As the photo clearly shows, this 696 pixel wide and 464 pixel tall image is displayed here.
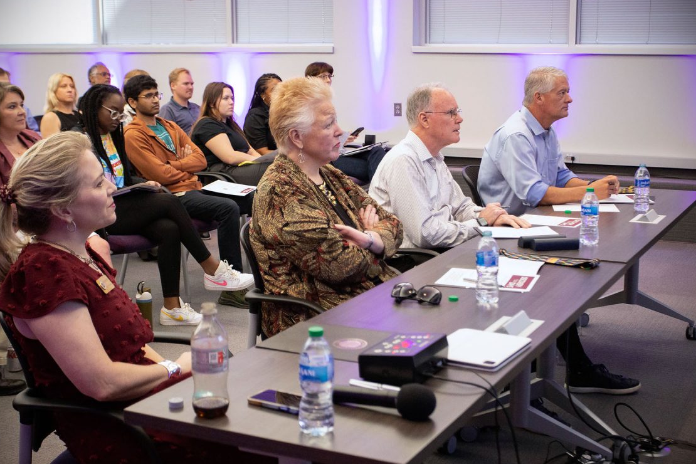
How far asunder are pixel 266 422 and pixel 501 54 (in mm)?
6298

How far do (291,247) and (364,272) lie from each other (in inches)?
10.8

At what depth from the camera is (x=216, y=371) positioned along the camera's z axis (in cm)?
160

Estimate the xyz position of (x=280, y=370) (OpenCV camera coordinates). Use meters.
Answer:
(-0.15, 0.31, 1.78)

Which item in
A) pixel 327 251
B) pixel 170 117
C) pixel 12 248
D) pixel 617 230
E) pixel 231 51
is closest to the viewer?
pixel 12 248

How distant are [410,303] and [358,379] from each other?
632 millimetres

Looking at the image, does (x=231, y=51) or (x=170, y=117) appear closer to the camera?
(x=170, y=117)

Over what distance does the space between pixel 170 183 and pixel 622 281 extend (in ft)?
9.68

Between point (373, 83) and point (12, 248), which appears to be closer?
point (12, 248)

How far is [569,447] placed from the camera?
292cm

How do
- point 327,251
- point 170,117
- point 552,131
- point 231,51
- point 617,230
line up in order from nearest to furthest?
point 327,251
point 617,230
point 552,131
point 170,117
point 231,51

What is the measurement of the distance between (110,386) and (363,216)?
1.39 metres

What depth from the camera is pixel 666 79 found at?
6.77 m

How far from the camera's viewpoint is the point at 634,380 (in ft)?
11.5

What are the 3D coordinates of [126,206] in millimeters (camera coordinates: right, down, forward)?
(-1202, -138, 4327)

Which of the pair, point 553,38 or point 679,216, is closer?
point 679,216

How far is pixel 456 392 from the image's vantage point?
1.63 meters

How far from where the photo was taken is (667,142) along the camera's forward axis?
6.84 meters

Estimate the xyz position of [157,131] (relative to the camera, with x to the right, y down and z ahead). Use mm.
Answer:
(-1226, -642, 5124)

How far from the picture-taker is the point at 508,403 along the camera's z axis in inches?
114

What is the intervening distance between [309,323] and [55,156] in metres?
0.76

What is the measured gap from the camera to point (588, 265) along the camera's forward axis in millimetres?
2698

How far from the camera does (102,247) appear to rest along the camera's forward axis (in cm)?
239
